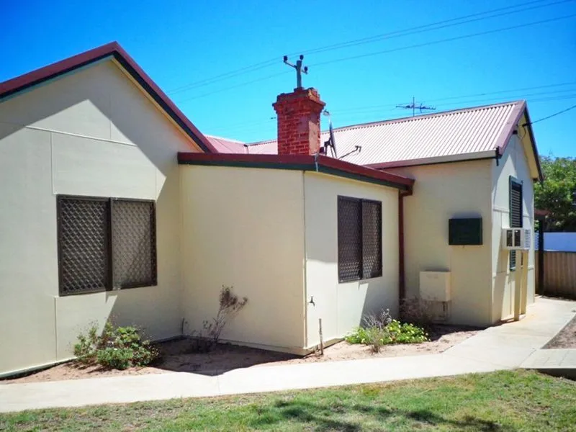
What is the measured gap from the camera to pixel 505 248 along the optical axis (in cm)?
1056

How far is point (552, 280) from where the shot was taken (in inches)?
627

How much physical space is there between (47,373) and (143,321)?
1.76m

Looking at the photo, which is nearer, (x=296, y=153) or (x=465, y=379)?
(x=465, y=379)

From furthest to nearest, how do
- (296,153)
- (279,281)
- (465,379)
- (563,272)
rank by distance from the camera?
(563,272), (296,153), (279,281), (465,379)

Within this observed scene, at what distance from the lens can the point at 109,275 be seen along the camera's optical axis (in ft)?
25.0

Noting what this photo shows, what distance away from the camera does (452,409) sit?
5.07 m

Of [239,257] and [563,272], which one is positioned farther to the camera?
[563,272]

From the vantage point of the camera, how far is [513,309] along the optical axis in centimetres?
1132

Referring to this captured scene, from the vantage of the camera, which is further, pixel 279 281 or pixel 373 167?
pixel 373 167

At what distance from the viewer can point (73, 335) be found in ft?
23.3

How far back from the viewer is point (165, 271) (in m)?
8.52

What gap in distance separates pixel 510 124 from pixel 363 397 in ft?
25.0

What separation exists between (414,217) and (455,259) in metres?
1.23

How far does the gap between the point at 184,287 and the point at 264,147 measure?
7.32m

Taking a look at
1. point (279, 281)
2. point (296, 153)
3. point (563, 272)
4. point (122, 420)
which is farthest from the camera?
point (563, 272)

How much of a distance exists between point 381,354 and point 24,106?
6081 mm

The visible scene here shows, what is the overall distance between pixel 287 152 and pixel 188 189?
85.3 inches

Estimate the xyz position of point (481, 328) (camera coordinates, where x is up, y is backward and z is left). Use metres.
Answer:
(-2.21, -9.95, -3.79)

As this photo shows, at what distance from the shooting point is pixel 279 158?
758 centimetres

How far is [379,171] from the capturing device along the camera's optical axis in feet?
32.0

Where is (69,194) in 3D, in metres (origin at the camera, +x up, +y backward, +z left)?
(0.30, -7.13, 3.07)

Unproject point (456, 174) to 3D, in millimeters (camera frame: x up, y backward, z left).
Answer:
(852, -10461, -3461)
